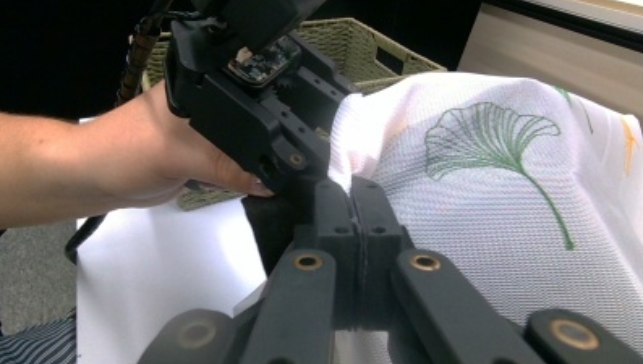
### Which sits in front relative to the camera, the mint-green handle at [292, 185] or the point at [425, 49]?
I can't tell, because I don't see any mint-green handle.

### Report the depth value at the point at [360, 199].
Approx. 9.9 cm

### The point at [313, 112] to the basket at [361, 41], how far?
Approx. 51.2 cm

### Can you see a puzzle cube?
No

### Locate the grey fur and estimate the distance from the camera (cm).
I don't see any grey fur in this image.

